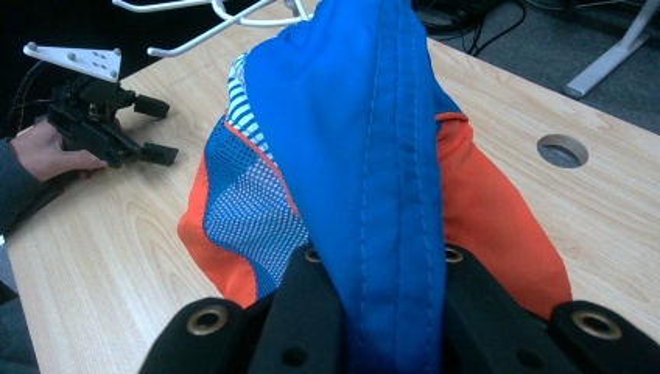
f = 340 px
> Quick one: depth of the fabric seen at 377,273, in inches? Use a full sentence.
In camera coordinates, the fabric seen at 377,273 has a depth of 3 in.
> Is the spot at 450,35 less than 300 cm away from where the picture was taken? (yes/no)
yes
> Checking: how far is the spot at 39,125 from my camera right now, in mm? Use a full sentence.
The spot at 39,125 appears at a camera distance of 377 mm.
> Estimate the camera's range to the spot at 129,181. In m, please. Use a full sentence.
Measured from the camera, the spot at 129,181 is 0.41 m away.
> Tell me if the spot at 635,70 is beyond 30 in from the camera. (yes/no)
yes
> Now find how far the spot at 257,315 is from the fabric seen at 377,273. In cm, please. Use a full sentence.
The direct distance between the fabric seen at 377,273 and the spot at 257,315 works out to 3 cm.
